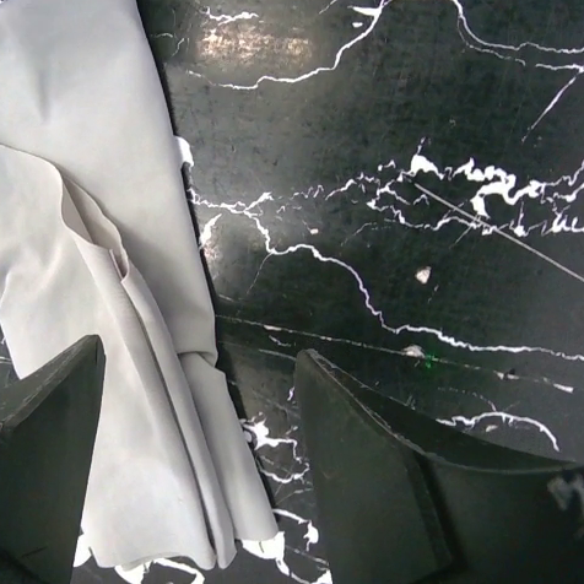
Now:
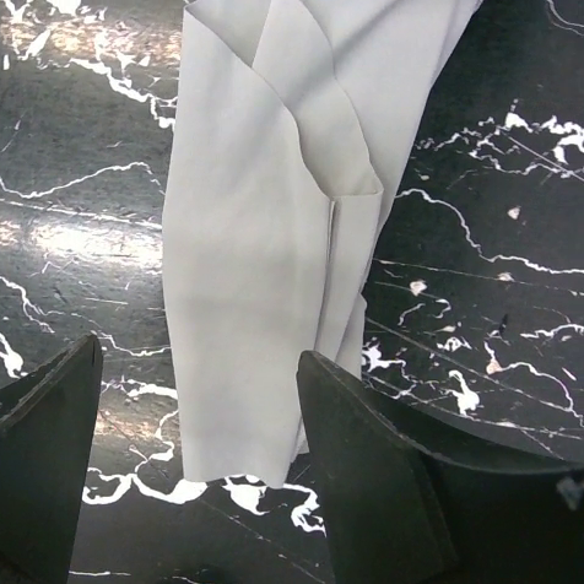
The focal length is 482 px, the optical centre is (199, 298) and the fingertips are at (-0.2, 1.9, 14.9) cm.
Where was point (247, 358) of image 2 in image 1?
[121, 434]
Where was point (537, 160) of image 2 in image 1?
[451, 212]
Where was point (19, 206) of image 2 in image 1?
out of view
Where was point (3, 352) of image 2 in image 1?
out of view
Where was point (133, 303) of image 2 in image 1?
[9, 358]
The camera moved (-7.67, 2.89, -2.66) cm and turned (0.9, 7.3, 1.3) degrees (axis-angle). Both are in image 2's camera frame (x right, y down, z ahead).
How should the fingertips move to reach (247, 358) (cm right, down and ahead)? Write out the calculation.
In image 1: (121, 434)
Lens distortion: small
Corrected for the turn = (121, 434) rotated by (-0.9, -7.3, -1.3) degrees = (59, 449)
Disparity in x = 59 - 247 = -188 px
Pixels from centre = 59 - 199 = -140 px
Depth = (focal length × move right - pixels from centre × move ahead) / disparity = (482 × (-7.67) - (-140) × (-2.66)) / (-188) = (-3696.94 - 372.4) / (-188) = -4069.34 / (-188) = 21.6 cm
Right of the camera = (x - centre x) × depth / focal length = (247 - 199) × 21.6 / 482 = 2.2 cm
Down from the camera = (y - centre y) × depth / focal length = (358 - 298) × 21.6 / 482 = 2.7 cm
Offset = (right, down, depth) - fingertips = (2.2, 2.7, 21.6) - (-0.2, 1.9, 14.9) = (2.4, 0.8, 6.7) cm
Between the fingers? no
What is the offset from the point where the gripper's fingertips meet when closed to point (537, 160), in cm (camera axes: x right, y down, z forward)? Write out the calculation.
In image 1: (451, 212)
Lens distortion: small
Corrected for the turn = (451, 212) rotated by (-0.9, -7.3, -1.3) degrees = (375, 220)
Disparity in x = 375 - 537 = -162 px
Pixels from centre = 375 - 199 = 176 px
Depth = (focal length × move right - pixels from centre × move ahead) / disparity = (482 × (-7.67) - 176 × (-2.66)) / (-162) = (-3696.94 - (-468.16)) / (-162) = -3228.78 / (-162) = 19.9 cm
Right of the camera ≈ 14.2 cm
Down from the camera ≈ -5.8 cm
Offset = (right, down, depth) - fingertips = (14.2, -5.8, 19.9) - (-0.2, 1.9, 14.9) = (14.4, -7.7, 5.0) cm
Between the fingers? no
